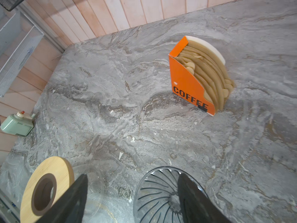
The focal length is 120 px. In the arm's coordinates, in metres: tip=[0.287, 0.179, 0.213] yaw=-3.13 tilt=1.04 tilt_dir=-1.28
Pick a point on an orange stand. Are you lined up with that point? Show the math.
Orange stand: pixel (186, 82)
Going straight down, the gripper lands at: (173, 182)
Gap right in the image ≈ 0.065 m
Gap up in the image ≈ 0.165 m
Image right, in the arm's axes = (cos(yaw), sin(yaw)) = (cos(-3.13), sin(-3.13)) = (-1.000, -0.012)
Image up, in the arm's axes = (-sin(yaw), cos(yaw)) = (0.012, -1.000)
Move = gap right · image right + gap up · image up = 0.065 · (-1.000, -0.012) + 0.165 · (0.012, -1.000) = (-0.063, -0.166) m
Goal = tip + move = (0.287, 0.179) + (-0.063, -0.166) = (0.224, 0.013) m
Distance to move = √((-0.063)² + (-0.166)²) = 0.178 m
Lined up (within 0.02 m)? 0.178 ≥ 0.02, so no
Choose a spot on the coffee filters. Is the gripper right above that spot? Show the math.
Coffee filters: pixel (208, 71)
Going straight down, the gripper lands at: (173, 182)
Gap right in the image ≈ 0.105 m
Gap up in the image ≈ 0.169 m
Image right, in the arm's axes = (cos(yaw), sin(yaw)) = (cos(-3.13), sin(-3.13)) = (-1.000, -0.012)
Image up, in the arm's axes = (-sin(yaw), cos(yaw)) = (0.012, -1.000)
Move = gap right · image right + gap up · image up = 0.105 · (-1.000, -0.012) + 0.169 · (0.012, -1.000) = (-0.103, -0.170) m
Goal = tip + move = (0.287, 0.179) + (-0.103, -0.170) = (0.184, 0.009) m
Distance to move = √((-0.103)² + (-0.170)²) = 0.199 m
Lined up (within 0.02 m)? 0.199 ≥ 0.02, so no
